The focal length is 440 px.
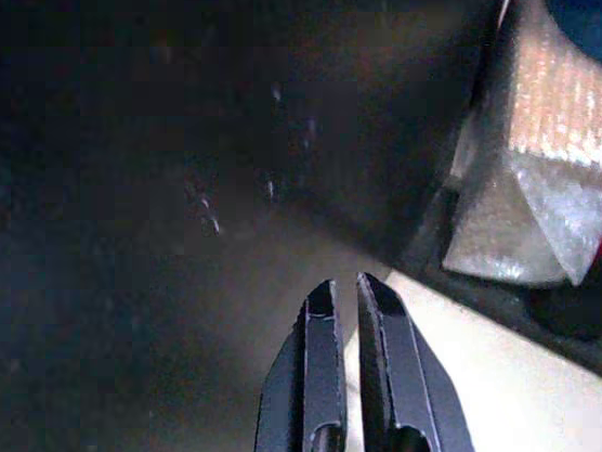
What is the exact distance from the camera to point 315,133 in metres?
0.206

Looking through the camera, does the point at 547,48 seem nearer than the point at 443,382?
No

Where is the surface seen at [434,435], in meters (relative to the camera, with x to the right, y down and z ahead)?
(0.020, 0.031, 0.065)

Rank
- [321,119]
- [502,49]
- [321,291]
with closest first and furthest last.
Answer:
1. [321,291]
2. [321,119]
3. [502,49]

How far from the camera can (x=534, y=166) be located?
372mm

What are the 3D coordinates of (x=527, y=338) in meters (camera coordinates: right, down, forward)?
(0.291, 0.145, 0.572)

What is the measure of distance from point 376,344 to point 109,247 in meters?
0.082

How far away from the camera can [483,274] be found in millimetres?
526

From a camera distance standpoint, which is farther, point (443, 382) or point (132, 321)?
point (132, 321)

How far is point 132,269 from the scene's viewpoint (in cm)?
13.7

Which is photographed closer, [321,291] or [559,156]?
[321,291]

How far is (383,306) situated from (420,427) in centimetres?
2.8

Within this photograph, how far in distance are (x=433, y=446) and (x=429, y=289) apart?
0.579m

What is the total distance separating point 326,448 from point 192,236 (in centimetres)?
10.2

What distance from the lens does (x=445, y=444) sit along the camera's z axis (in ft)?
0.211

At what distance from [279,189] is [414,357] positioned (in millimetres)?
129

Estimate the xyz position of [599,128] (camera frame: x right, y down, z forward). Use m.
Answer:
(0.234, -0.077, 0.356)

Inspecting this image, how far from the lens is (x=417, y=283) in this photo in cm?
62.4

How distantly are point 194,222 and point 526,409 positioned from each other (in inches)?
21.14

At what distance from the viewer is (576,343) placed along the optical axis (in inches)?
21.48

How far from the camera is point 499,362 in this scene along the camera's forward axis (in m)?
0.562

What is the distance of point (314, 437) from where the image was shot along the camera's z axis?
6.7cm

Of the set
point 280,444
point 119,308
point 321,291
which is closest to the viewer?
point 280,444
